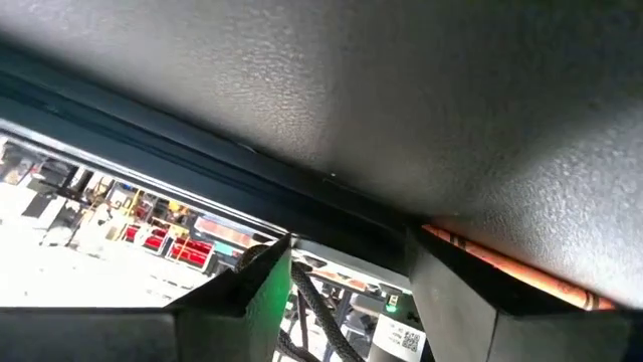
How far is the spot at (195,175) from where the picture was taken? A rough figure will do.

11 cm.

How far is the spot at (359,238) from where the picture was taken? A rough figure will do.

11 cm.

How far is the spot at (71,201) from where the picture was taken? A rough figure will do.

287 cm.

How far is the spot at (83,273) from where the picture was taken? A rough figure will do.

265 cm.

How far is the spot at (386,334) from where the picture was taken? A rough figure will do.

13 cm.

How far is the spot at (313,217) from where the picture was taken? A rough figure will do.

11 cm.

